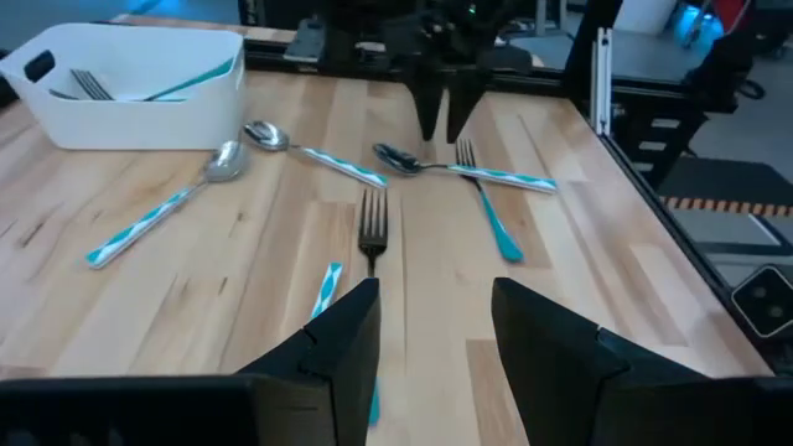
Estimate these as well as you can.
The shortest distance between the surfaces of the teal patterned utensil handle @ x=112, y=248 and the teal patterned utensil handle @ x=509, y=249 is 27 centimetres.
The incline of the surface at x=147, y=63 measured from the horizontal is 74°.
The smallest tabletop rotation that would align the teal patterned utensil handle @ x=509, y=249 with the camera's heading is 19°.
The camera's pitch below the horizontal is 42°.
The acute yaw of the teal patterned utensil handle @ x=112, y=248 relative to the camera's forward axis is 17°.
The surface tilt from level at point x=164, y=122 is 84°.
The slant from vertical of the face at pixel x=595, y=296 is 90°.
